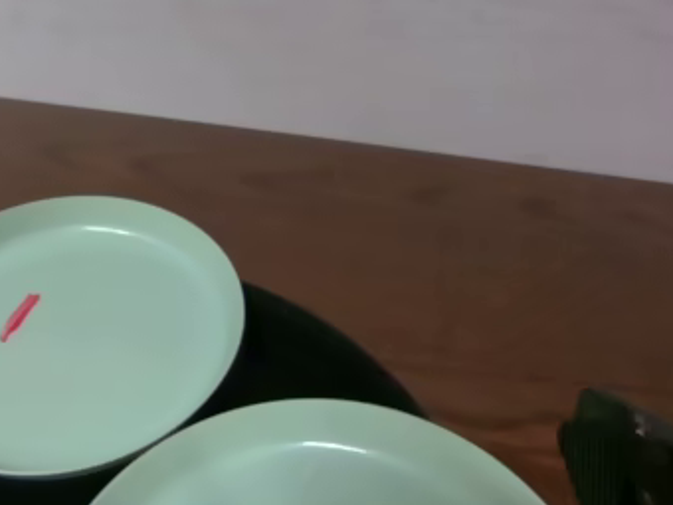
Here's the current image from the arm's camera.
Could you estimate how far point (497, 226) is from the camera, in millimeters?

Somewhere near 514 millimeters.

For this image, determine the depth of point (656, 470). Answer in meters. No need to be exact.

Roughly 0.08 meters from the viewpoint.

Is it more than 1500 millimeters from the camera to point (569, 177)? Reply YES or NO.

NO

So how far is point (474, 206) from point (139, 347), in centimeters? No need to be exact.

Roughly 31 centimeters in a straight line.

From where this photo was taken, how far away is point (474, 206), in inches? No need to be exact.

Roughly 21 inches from the viewpoint.

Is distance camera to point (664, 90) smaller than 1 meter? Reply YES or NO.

YES

